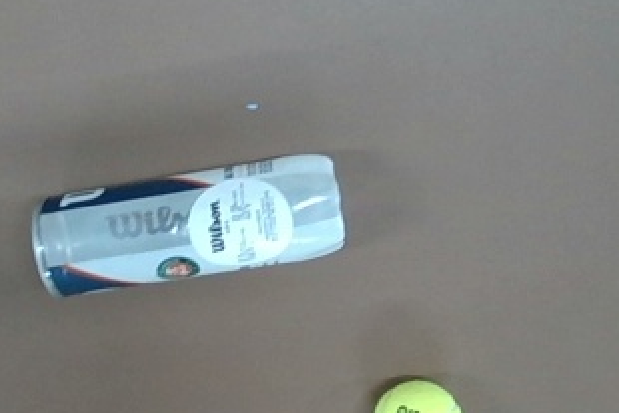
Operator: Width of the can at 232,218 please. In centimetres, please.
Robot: 7.2 centimeters
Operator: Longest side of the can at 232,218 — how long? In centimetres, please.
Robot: 21.0 centimeters
